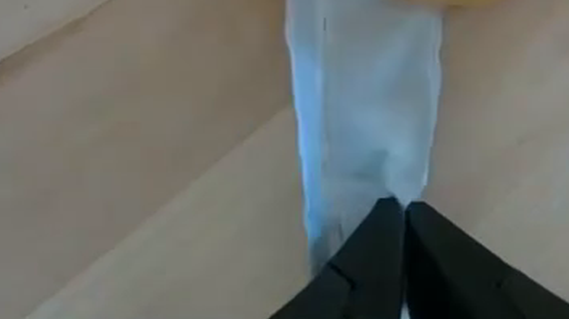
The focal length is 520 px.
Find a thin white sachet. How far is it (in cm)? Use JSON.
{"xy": [371, 97], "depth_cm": 11.0}
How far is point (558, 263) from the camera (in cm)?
10.3
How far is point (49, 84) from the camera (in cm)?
11.0
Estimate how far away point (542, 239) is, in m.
0.104
